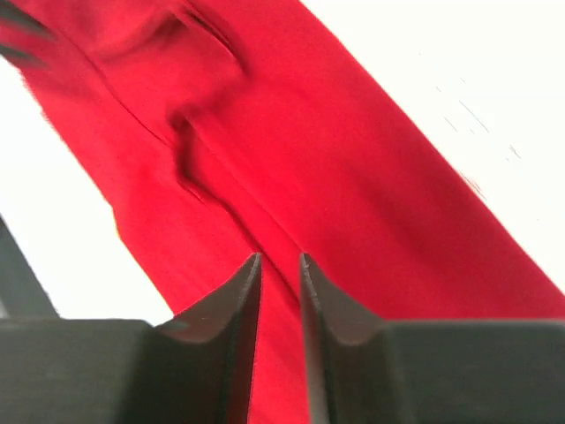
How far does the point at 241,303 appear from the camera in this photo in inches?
3.58

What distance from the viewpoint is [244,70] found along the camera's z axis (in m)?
0.243

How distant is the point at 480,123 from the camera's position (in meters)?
0.187

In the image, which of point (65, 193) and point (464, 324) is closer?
point (464, 324)

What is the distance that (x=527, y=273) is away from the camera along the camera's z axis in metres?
0.185

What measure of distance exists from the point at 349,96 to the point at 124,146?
200 mm

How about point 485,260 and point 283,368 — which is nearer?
point 485,260

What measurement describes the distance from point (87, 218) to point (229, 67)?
0.225m

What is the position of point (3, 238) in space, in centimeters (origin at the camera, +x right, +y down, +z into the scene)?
(-36.3, 2.9, 44.4)

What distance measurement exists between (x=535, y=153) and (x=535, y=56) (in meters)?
0.048

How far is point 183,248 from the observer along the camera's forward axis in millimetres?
296

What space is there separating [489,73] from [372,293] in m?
0.144

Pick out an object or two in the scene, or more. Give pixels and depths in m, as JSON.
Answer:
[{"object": "shirt", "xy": [353, 194], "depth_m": 0.223}]

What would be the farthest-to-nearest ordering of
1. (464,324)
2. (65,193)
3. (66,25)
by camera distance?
(65,193)
(66,25)
(464,324)

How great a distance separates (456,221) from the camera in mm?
194

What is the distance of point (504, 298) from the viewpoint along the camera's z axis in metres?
0.192

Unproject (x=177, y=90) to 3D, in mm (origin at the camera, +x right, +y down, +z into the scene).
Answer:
(-83, -98, 270)

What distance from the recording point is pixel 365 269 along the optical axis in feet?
0.747
